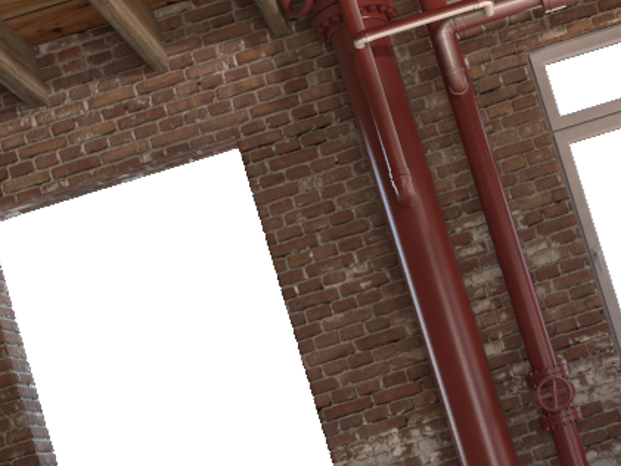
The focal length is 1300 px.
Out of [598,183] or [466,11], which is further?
[598,183]

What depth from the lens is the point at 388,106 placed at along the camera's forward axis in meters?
5.92

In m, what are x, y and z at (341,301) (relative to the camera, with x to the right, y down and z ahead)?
(0.14, 0.32, 6.13)

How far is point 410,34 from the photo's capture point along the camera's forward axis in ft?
20.6

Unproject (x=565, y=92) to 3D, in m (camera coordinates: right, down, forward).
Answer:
(1.20, -0.68, 6.20)

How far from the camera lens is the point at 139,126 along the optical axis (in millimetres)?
6438

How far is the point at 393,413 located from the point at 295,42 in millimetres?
1813

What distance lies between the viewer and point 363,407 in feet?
19.8

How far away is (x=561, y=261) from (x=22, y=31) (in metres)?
2.67

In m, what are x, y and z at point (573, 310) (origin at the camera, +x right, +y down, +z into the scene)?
(1.20, 0.35, 5.93)

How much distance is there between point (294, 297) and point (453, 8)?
4.97 feet

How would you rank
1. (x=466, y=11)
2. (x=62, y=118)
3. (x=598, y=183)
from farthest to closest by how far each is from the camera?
(x=62, y=118) → (x=598, y=183) → (x=466, y=11)

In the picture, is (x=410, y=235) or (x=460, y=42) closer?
(x=410, y=235)

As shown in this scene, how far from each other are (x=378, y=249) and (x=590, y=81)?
1.29 meters

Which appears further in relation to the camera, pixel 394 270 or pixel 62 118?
pixel 62 118

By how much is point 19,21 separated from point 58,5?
199 mm

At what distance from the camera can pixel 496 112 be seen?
615 centimetres

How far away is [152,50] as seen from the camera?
245 inches

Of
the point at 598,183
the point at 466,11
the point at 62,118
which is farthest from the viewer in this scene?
the point at 62,118

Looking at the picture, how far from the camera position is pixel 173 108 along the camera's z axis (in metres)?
6.42

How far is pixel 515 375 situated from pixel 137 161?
2036 millimetres

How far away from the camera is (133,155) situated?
642 cm

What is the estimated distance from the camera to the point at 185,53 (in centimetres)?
646
